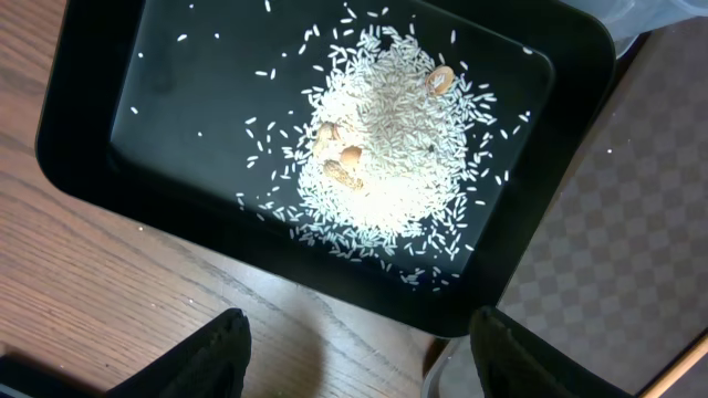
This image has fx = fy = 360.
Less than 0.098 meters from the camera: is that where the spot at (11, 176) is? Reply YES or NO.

NO

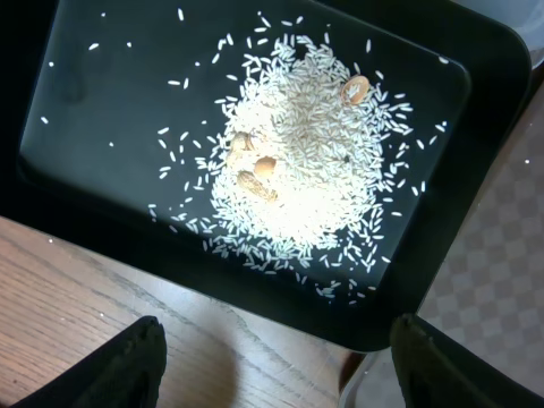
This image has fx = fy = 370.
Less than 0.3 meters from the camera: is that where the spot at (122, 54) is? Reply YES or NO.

YES

